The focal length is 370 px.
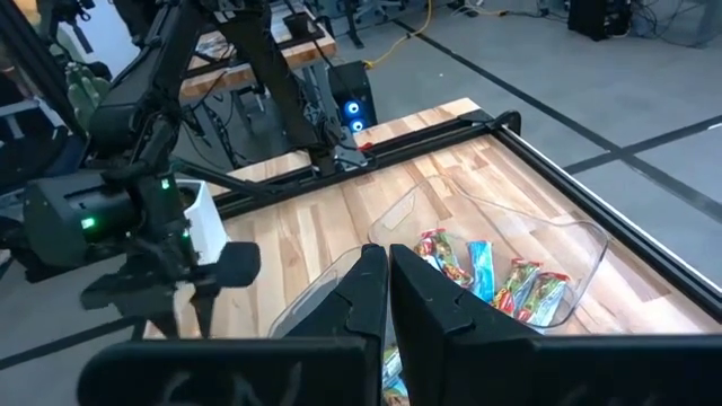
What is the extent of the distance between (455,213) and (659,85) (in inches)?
103.79

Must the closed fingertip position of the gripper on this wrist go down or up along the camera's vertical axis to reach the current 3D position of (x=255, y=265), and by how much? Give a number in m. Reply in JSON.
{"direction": "down", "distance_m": 0.056}

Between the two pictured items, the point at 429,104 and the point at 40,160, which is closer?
the point at 40,160

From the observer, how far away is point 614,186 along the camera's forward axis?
178.3cm

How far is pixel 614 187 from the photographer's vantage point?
177.6 cm

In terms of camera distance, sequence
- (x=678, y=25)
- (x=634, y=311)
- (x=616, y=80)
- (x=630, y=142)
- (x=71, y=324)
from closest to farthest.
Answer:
(x=634, y=311) < (x=71, y=324) < (x=630, y=142) < (x=616, y=80) < (x=678, y=25)

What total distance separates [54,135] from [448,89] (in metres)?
2.721

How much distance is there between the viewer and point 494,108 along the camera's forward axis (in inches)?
102.36

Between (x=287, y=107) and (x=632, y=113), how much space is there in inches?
94.86

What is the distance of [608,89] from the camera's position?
247.8cm

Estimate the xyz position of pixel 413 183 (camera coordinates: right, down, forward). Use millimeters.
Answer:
(107, -35, 732)

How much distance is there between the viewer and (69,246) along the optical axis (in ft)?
0.980

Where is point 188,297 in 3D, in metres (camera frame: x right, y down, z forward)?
(-0.183, 0.103, 0.393)

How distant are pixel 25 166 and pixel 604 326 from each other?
256.4 cm

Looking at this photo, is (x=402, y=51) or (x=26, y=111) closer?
(x=26, y=111)

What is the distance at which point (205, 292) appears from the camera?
40.7cm

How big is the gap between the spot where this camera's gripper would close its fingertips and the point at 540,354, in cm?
7.3

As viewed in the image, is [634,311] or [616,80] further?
[616,80]

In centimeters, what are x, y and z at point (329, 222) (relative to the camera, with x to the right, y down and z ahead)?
(-5.5, 4.1, 69.4)

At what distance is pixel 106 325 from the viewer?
5.809 ft

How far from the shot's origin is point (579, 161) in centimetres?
197.8

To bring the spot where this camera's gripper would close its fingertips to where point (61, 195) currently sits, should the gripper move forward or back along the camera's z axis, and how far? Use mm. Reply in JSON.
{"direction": "forward", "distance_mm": 188}

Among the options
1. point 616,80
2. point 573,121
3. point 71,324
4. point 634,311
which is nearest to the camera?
point 634,311

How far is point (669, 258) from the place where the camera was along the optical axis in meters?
0.475

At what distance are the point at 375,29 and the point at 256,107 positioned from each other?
8.042 feet

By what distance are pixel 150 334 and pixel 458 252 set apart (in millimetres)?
495

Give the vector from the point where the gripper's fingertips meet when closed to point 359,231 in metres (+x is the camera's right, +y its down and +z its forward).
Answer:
(-0.011, 0.036, 0.549)
